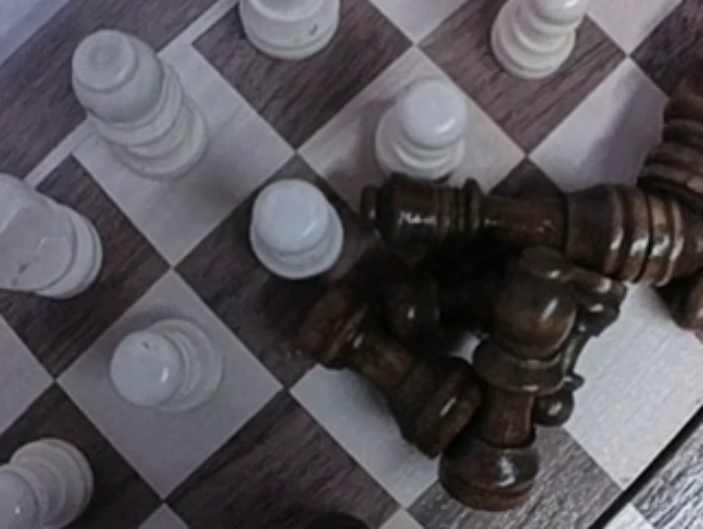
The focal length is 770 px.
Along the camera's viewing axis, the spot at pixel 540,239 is 126 mm out.
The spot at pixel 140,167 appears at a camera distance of 131 mm.
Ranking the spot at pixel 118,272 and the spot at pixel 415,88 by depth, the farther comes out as the spot at pixel 118,272.
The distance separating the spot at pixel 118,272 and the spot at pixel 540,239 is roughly 75 mm.
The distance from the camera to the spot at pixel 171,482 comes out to 133 mm.
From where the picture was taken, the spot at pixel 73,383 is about 134 mm away.
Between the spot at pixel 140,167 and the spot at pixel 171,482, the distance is 56 mm.
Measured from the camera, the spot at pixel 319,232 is 113 mm away.
